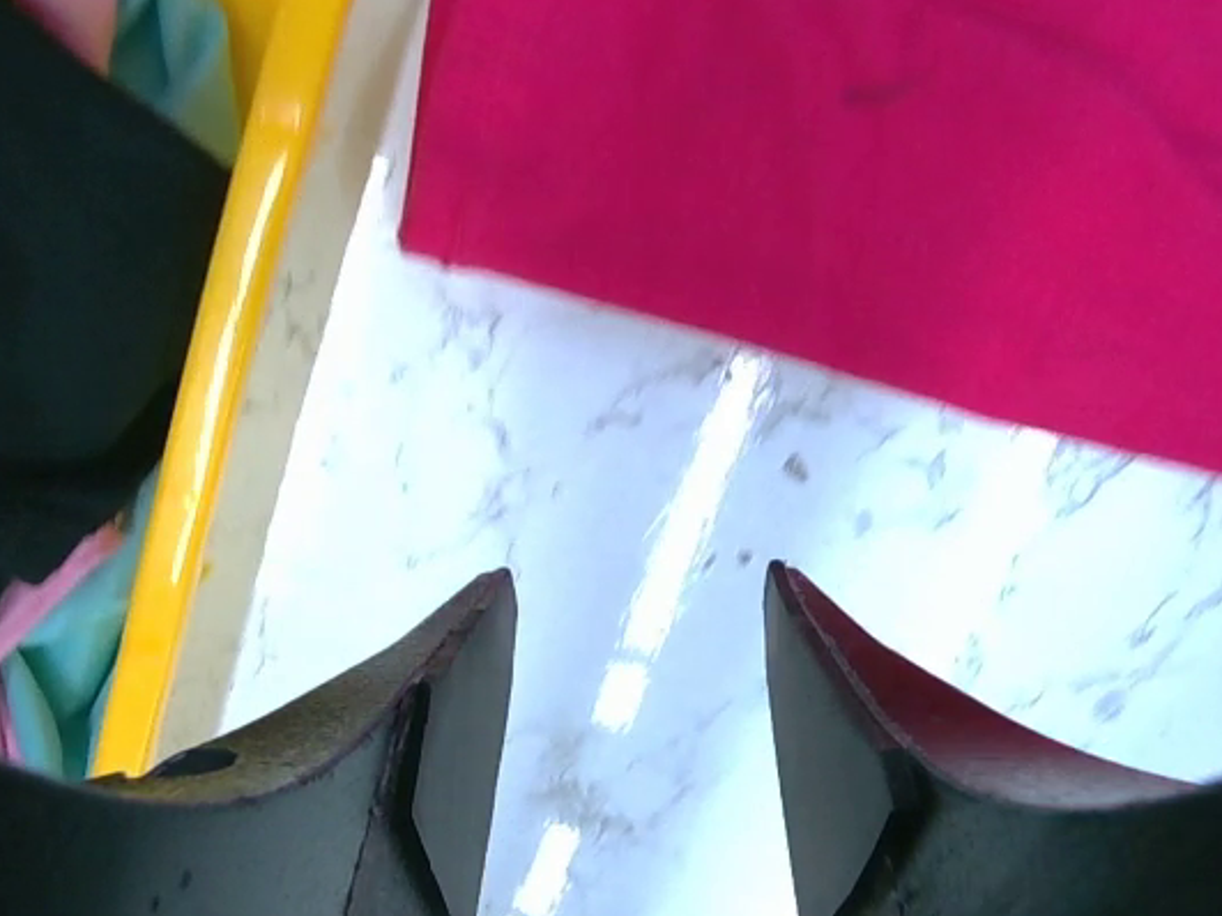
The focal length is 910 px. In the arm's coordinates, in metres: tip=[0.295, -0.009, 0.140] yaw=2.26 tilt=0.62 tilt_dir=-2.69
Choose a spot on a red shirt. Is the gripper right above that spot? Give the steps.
Red shirt: pixel (930, 150)
Going straight down, the gripper lands at: (570, 421)
Gap right in the picture ~ 0.106 m
Gap up in the picture ~ 0.078 m
Picture right, in the arm's axes = (cos(yaw), sin(yaw)) = (cos(2.26), sin(2.26)) = (-0.636, 0.772)
Picture up, in the arm's axes = (-sin(yaw), cos(yaw)) = (-0.772, -0.636)
Move = gap right * picture right + gap up * picture up = 0.106 * (-0.636, 0.772) + 0.078 * (-0.772, -0.636) = (-0.128, 0.032) m
New position = tip + move = (0.295, -0.009) + (-0.128, 0.032) = (0.167, 0.023) m
Length of the move = sqrt((-0.128)**2 + 0.032**2) = 0.132 m
Lined up (within 0.02 m)? 0.132 >= 0.02, so no
